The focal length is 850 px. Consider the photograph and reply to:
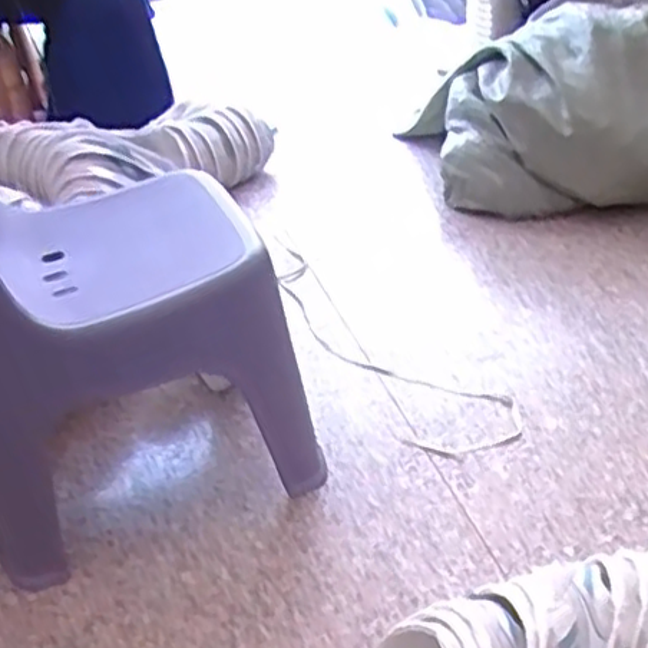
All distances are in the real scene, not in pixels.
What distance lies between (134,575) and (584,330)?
2.578 feet

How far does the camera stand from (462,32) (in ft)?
8.076

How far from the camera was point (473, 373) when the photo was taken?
1296 mm

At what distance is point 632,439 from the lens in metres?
1.133

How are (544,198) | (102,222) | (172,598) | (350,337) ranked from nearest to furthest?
(172,598) < (102,222) < (350,337) < (544,198)

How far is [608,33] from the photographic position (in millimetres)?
1597

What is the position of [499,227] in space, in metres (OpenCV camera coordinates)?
(0.349, -0.192, 1.688)

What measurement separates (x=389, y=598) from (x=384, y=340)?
50.6 centimetres

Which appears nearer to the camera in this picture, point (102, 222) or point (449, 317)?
point (102, 222)

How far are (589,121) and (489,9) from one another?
862mm

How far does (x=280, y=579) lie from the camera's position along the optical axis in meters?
0.986

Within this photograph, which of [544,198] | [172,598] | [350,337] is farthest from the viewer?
[544,198]

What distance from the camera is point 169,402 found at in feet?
4.129

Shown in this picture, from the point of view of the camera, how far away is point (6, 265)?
0.957m

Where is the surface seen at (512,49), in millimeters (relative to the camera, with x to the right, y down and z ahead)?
(380, -551, 1724)

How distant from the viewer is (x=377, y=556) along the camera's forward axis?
1012mm

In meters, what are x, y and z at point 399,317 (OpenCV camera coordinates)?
(0.128, -0.011, 1.441)

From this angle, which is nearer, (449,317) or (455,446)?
(455,446)

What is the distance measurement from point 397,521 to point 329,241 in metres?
0.731

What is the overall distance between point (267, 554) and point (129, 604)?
6.56 inches

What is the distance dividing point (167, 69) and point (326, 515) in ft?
5.443

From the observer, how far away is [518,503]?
1062mm

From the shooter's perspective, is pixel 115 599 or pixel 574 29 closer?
pixel 115 599
